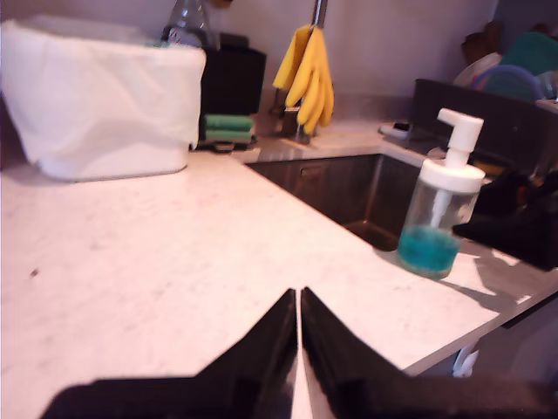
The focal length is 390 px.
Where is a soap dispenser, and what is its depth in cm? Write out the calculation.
Position in the image: (448, 185)
Edges: (420, 274), (471, 116)
Span in the image = √((471 - 420)² + (274 - 116)²) = 166 px
Actual span ≈ 16.8 cm
Distance from the camera = focal length × actual span / span in the image = 390 × 16.8 / 166 = 39.5 cm
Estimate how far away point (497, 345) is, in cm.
44.7
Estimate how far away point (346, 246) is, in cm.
46.6
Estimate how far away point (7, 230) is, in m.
0.399
